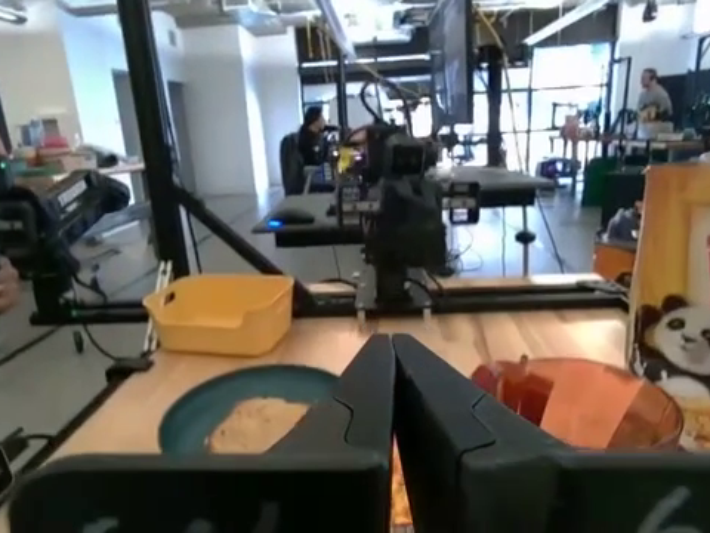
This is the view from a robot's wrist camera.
the spot at (61, 83) depth value (m) ... 4.06
distance from the spot at (630, 187) to the spot at (55, 58) (m) ... 5.07
measured depth of the spot at (364, 370) (m) ... 0.08
depth to the spot at (630, 187) (m) ... 4.22
the spot at (246, 136) distance from viewpoint (m) ... 5.30
the spot at (438, 450) camera distance (m) ... 0.07
camera depth of the spot at (55, 58) (m) ... 4.00
